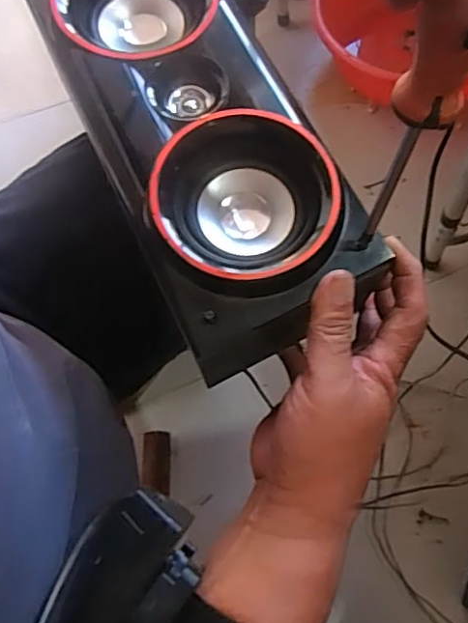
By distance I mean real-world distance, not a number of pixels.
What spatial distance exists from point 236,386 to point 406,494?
0.847 ft

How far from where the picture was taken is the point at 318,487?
28.1cm

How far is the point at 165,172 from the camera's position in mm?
303

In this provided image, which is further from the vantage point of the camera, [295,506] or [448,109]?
[295,506]

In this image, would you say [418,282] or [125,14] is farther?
[125,14]

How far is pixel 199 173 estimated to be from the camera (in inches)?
12.53

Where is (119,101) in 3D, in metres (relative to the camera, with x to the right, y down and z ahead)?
(-0.069, -0.129, 0.342)

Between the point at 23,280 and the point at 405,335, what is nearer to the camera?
the point at 405,335

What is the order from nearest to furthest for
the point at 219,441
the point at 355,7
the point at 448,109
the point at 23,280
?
the point at 448,109 → the point at 23,280 → the point at 219,441 → the point at 355,7

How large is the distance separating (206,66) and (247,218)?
0.324 feet

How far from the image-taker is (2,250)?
42.4 cm

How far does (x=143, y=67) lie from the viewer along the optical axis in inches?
12.72

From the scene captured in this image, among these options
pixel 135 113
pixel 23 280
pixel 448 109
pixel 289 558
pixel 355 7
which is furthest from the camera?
pixel 355 7

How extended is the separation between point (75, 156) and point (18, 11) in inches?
42.41

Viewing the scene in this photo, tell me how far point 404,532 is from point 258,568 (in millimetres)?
522

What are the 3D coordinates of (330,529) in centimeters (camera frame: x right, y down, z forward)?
(4.7, 10.0, 28.0)

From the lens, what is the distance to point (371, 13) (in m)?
1.046

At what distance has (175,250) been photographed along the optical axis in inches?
11.38

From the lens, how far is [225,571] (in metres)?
0.285

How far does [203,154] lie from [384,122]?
29.61 inches

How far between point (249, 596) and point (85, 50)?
295 mm

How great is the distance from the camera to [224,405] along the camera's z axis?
2.660ft

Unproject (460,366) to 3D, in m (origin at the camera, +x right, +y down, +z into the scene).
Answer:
(0.313, 0.074, 0.771)
